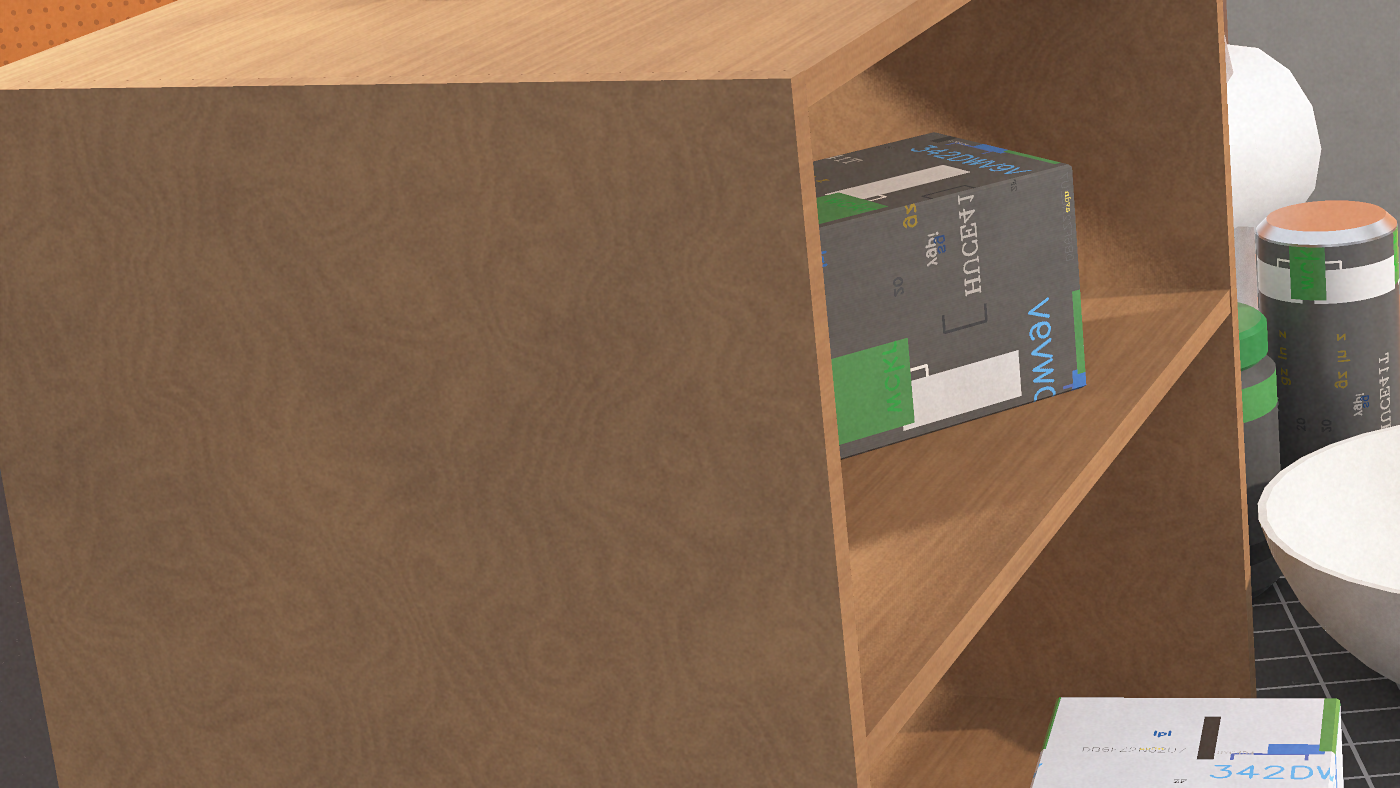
The can @ (1331,321): less than 80 cm from camera?
No
Measure the straight-line distance from the can @ (1331,321) to point (1198,685). (Unit: centimeters)
17.9 cm
What's the depth to point (1198,685), in centimeters?
101.4 cm
Report the depth value at point (1197,348). (Unit: centimeters)
92.8 cm
Order point (1323,128) and point (23,587) by distance to the camera: which is closest?
Point (23,587)
